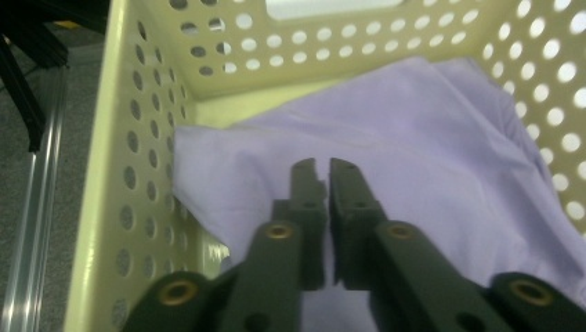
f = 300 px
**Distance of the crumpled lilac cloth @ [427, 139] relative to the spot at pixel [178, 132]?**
13.7 cm

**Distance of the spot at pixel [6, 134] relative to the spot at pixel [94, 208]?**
116.9 cm

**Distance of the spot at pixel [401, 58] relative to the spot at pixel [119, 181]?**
18.1 cm

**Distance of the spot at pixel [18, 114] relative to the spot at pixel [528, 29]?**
126.9 cm

